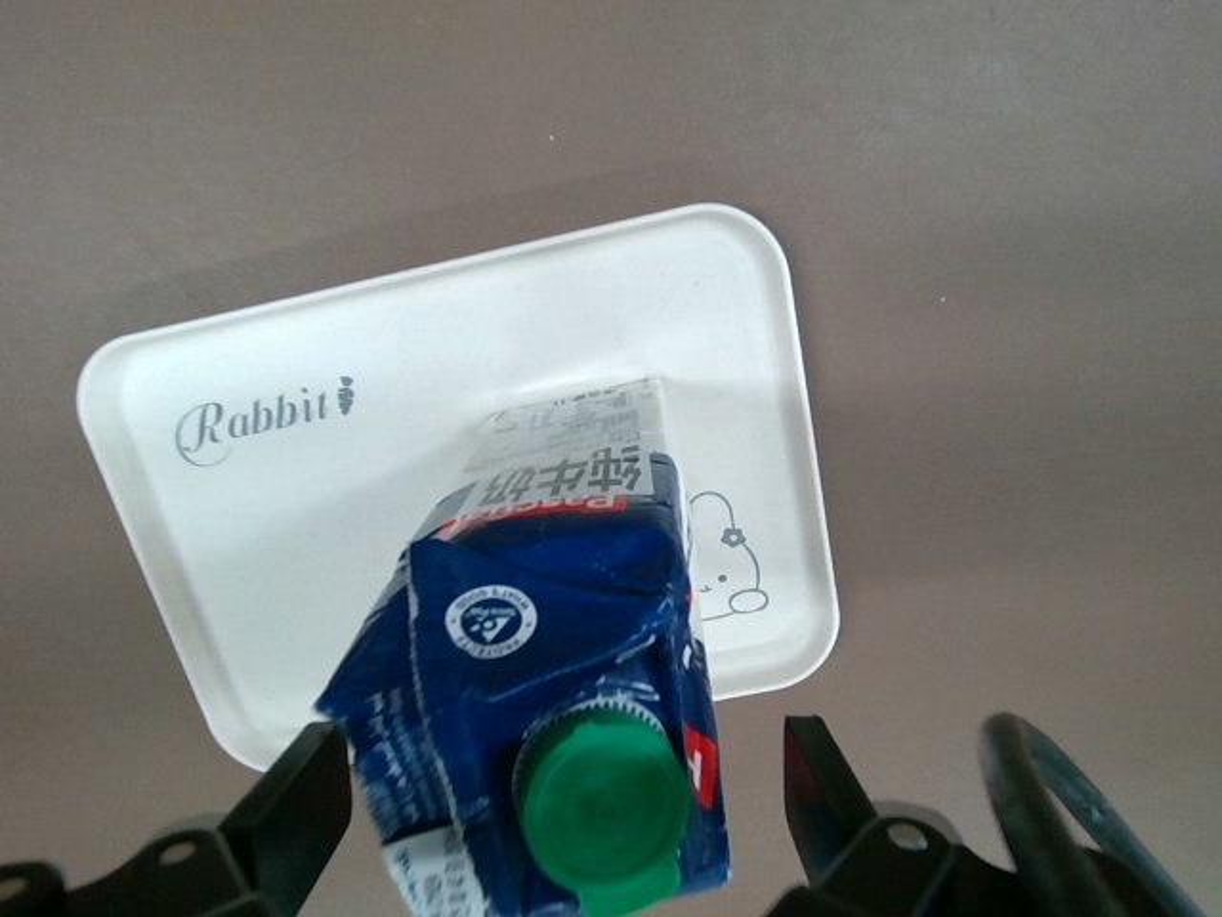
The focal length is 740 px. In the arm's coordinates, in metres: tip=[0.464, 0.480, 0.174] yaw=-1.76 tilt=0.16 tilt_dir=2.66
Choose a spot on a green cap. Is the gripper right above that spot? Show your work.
Green cap: pixel (600, 788)
Spot straight below the gripper: (567, 730)
Error right in the image ≈ 0.010 m
Error up in the image ≈ 0.014 m (as if seen from straight overhead; perspective puts the point's pixel below the landing spot)
Image right, in the arm's axes = (cos(yaw), sin(yaw)) = (cos(-1.76), sin(-1.76)) = (-0.188, -0.982)
Image up, in the arm's axes = (-sin(yaw), cos(yaw)) = (0.982, -0.188)
Move = error right × image right + error up × image up = 0.010 × (-0.188, -0.982) + 0.014 × (0.982, -0.188) = (0.012, -0.012) m
Target = tip + move = (0.464, 0.480) + (0.012, -0.012) = (0.476, 0.468) m
Length of the move = √(0.012² + (-0.012)²) = 0.017 m
Lined up (within 0.02 m)? 0.017 < 0.02, so yes
